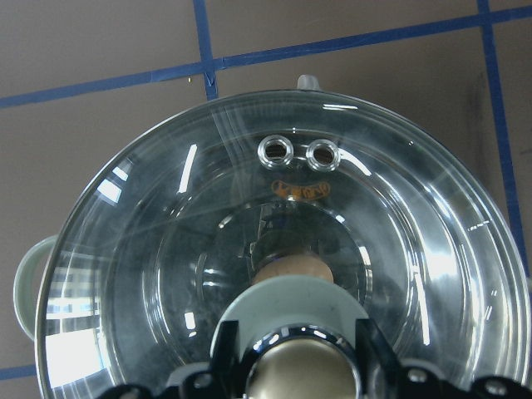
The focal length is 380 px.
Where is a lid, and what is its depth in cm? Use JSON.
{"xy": [267, 164], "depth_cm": 24.0}
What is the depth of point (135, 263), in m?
0.231
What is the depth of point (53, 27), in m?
0.331
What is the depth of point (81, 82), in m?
0.332
